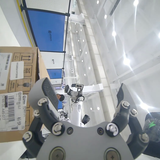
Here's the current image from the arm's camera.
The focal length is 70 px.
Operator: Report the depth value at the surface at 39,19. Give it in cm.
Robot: approx. 187.9 centimetres
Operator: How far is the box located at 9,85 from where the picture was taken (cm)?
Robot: approx. 17.2 centimetres
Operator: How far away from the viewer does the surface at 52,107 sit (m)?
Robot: approx. 0.085 metres
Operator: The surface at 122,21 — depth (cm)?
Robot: approx. 343.9 centimetres
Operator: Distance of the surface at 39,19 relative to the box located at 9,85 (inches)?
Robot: approx. 98.9 inches
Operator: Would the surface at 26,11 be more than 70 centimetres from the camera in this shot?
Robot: yes
